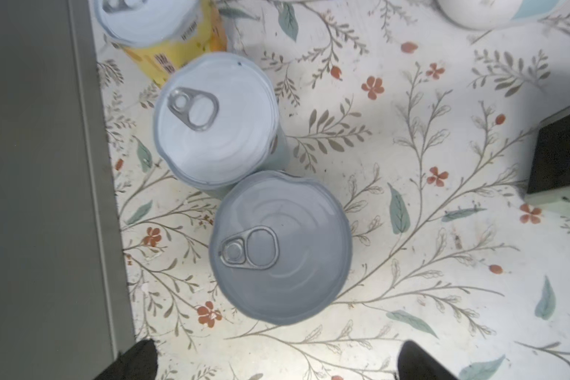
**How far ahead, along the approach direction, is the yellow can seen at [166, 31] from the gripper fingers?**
0.125 meters

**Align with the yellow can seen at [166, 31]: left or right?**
Left

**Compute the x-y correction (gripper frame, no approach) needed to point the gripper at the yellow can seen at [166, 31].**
Left 0.067 meters, up 0.113 meters

